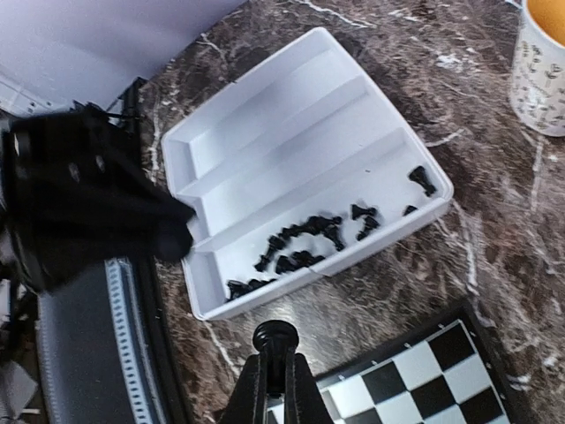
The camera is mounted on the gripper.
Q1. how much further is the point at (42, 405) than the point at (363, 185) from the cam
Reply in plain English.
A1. Something like 8.4 inches.

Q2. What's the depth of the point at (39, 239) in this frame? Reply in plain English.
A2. Its depth is about 4.6 inches.

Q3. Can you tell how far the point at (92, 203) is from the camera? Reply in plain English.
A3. 4.6 inches.

